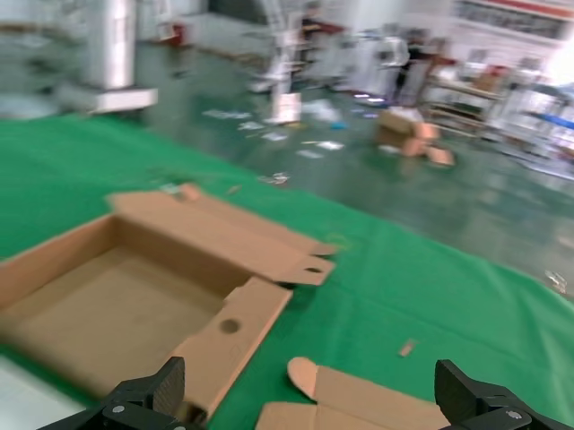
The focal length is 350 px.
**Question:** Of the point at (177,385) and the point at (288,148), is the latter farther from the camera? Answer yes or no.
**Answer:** Yes.

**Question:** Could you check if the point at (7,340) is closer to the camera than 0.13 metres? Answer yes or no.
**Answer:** No.

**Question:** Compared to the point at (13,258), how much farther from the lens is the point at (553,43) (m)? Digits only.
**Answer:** 4.49

